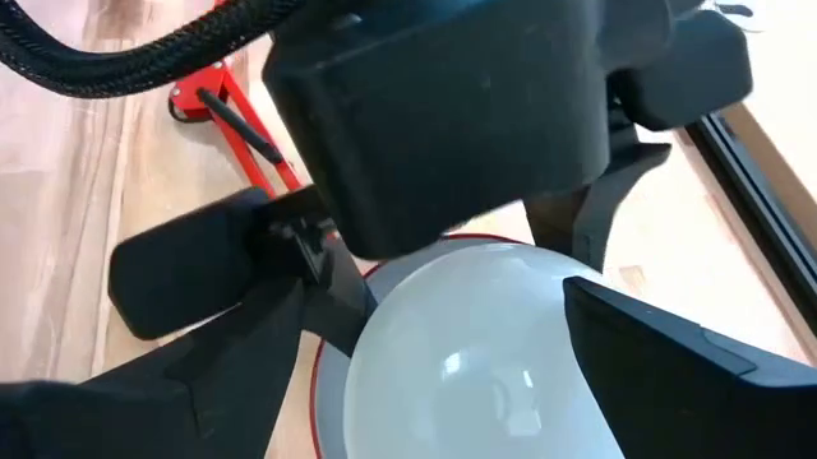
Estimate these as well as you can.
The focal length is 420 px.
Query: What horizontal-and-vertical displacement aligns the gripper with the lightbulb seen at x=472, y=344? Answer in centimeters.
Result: 0.8cm to the right and 1.9cm down.
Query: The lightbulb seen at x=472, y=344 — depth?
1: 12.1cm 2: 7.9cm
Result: 1
